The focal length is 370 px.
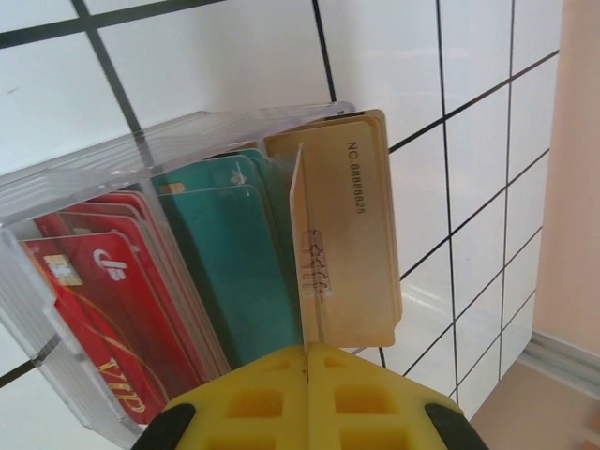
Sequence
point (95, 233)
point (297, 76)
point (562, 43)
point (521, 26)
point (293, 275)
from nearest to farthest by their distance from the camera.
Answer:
point (95, 233)
point (293, 275)
point (297, 76)
point (521, 26)
point (562, 43)

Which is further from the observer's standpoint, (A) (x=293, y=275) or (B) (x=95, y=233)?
(A) (x=293, y=275)

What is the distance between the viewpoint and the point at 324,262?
0.133 meters

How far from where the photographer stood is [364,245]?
12.9 cm

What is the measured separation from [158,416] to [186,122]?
11.5 cm

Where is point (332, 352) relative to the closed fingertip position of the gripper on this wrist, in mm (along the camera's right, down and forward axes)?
(5, -6, -9)

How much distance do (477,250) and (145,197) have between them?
333 mm

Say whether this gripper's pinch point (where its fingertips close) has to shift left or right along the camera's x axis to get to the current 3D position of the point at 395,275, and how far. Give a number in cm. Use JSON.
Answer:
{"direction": "right", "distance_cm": 3.3}

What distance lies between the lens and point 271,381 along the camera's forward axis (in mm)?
72

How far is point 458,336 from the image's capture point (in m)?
0.373

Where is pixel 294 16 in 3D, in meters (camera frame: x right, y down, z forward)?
(-0.002, -0.097, 0.167)

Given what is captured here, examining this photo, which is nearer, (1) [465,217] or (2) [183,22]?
(2) [183,22]

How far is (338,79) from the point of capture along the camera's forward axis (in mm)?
193

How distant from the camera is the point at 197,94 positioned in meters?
0.149

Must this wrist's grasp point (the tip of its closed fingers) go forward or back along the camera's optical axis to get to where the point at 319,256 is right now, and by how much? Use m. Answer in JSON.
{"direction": "forward", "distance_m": 0.039}

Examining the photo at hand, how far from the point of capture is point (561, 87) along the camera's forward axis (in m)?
0.378

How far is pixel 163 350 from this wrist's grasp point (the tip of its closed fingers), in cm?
4.7

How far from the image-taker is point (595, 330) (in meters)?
0.500

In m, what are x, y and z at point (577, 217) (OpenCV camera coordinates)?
(0.336, -0.013, 0.443)

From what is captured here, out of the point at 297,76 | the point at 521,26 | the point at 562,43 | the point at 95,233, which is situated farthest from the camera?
the point at 562,43

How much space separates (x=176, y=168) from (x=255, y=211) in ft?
0.080

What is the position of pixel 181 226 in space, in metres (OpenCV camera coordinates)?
(-0.035, -0.001, 0.108)

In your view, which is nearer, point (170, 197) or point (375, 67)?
point (170, 197)

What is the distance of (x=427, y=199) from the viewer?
273 mm

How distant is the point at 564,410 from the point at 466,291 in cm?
31.4

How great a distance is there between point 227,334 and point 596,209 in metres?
0.477

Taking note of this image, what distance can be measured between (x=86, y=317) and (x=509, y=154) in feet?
1.190
